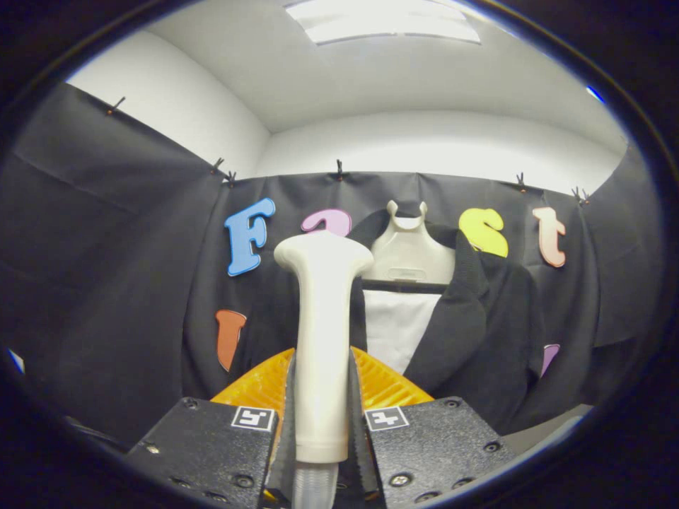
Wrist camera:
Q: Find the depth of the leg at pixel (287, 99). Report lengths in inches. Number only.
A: no leg in this image
Q: Is the surface at (329, 359) located more distant from the camera compared to the surface at (409, 198)?
A: nope
Q: What is the distance between the camera and the garment steamer at pixel (322, 332) in inches? Number only.
A: 4.8
Q: Estimate the camera's range to the black jacket at pixel (474, 332). Report lengths in inches. Number only.
A: 7.5
